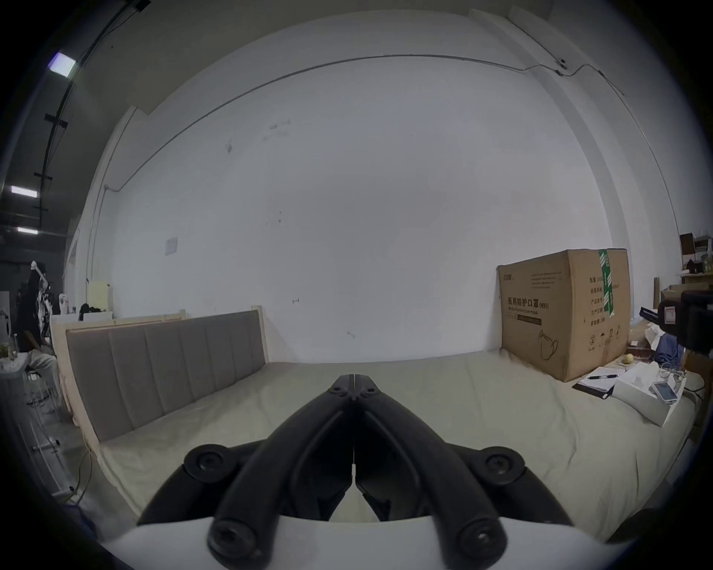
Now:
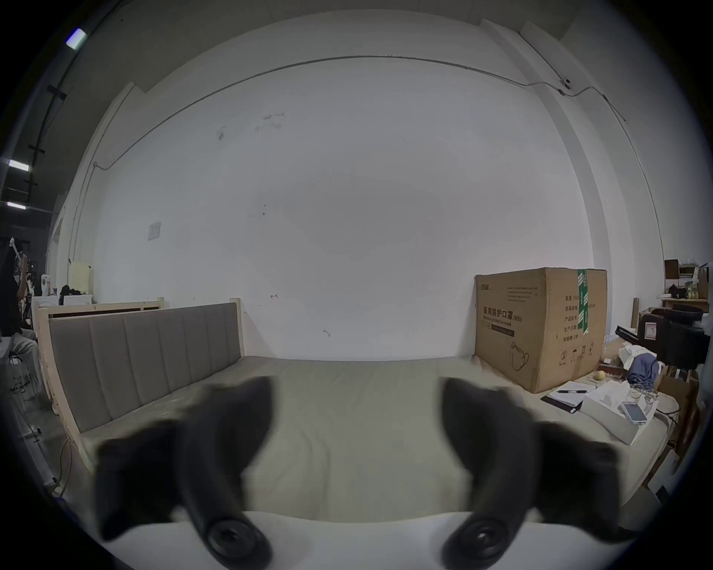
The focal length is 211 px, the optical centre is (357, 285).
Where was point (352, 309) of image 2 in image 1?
[375, 309]
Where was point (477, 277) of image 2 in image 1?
[499, 268]
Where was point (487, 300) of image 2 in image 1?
[510, 290]
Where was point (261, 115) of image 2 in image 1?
[267, 125]
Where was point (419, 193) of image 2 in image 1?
[433, 188]
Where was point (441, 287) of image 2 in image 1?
[463, 281]
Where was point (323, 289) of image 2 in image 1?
[345, 291]
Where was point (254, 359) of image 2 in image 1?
[279, 364]
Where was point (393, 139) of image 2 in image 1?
[402, 136]
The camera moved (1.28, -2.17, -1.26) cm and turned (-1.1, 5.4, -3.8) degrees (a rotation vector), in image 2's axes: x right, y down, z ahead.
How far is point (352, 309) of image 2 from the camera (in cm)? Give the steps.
Same point in image 1: (375, 309)
Lens distortion: small
With the camera's turn undone = (375, 309) rotated by (1.1, -5.4, 3.8) degrees = (354, 305)
Shift in y = 305 - 309 = -4 px, too small to triangulate
Depth: about 122.6 cm
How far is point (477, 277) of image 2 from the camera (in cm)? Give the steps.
Same point in image 1: (499, 268)
Lens distortion: too large to triangulate
Depth: about 116.0 cm
